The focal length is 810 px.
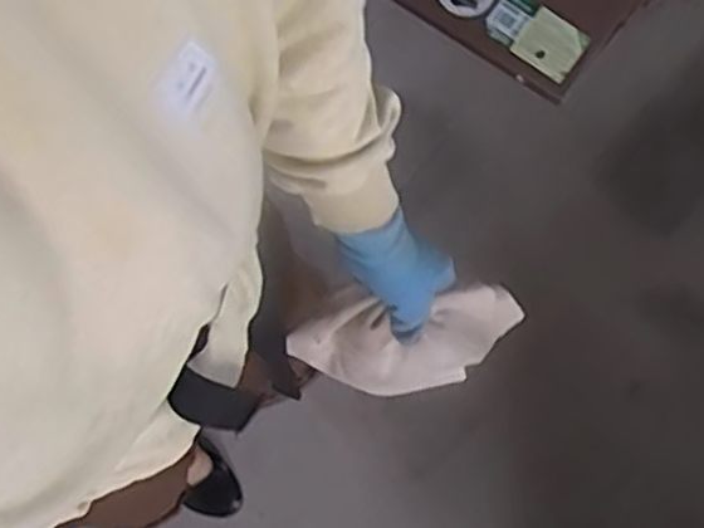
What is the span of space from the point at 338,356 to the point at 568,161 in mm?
1071

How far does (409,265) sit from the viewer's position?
24.53 inches

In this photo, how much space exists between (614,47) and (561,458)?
85.0 cm

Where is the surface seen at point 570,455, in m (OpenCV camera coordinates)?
(0.402, 0.354, 1.517)

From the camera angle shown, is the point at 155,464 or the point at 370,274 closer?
the point at 155,464

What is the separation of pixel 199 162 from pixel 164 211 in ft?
0.085

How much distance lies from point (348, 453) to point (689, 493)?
0.609 meters

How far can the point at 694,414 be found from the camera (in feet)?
4.934

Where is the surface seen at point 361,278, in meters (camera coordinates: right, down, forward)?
(0.007, 0.011, 0.641)

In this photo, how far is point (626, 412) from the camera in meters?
1.524

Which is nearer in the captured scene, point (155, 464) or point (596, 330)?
point (155, 464)

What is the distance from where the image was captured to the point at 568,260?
1.596 meters

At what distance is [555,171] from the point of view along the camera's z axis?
64.35 inches

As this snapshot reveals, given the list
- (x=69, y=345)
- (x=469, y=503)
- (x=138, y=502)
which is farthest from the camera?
(x=469, y=503)

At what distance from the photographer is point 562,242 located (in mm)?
1606

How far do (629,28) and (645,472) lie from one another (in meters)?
0.891

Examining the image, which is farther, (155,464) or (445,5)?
(445,5)

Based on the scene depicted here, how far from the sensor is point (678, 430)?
59.05 inches

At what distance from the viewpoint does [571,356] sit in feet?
5.109

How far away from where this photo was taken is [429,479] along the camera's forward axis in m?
1.508

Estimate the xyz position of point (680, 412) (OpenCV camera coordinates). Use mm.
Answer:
(599, 272, 1509)

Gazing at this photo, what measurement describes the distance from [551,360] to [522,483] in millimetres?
236

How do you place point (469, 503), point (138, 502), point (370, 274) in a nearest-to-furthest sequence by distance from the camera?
point (370, 274)
point (138, 502)
point (469, 503)
